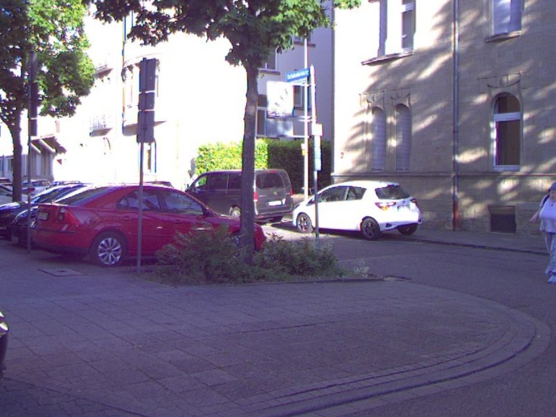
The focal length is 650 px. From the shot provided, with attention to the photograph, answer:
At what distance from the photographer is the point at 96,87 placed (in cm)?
3902

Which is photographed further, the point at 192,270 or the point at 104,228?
the point at 104,228

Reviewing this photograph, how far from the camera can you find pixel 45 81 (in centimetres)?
2184

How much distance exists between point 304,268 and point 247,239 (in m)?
1.14

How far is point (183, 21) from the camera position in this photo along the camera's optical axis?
1010 cm

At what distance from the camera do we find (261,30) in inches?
421

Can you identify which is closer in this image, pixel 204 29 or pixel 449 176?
pixel 204 29

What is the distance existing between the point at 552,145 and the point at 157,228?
1146 cm

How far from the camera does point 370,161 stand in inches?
894

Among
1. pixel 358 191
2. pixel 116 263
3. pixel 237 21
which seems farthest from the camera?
pixel 358 191

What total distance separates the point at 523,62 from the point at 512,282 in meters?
9.62

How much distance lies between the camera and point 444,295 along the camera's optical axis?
30.9ft

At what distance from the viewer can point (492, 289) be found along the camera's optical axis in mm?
10351

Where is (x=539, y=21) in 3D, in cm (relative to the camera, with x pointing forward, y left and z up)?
(1828, -672, 474)

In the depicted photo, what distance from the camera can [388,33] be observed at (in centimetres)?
2174

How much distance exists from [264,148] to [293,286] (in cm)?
2266

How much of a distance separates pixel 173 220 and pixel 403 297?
4417mm

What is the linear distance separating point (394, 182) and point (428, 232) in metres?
1.67

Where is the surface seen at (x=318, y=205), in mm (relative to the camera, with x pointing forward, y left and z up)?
(19507, -1114, 105)

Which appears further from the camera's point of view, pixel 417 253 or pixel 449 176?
pixel 449 176

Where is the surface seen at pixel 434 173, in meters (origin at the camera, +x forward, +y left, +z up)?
(20.56, -4.57, 1.04)

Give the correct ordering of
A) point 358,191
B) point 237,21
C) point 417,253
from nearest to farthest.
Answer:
1. point 237,21
2. point 417,253
3. point 358,191

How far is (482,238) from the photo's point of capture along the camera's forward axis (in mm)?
16889
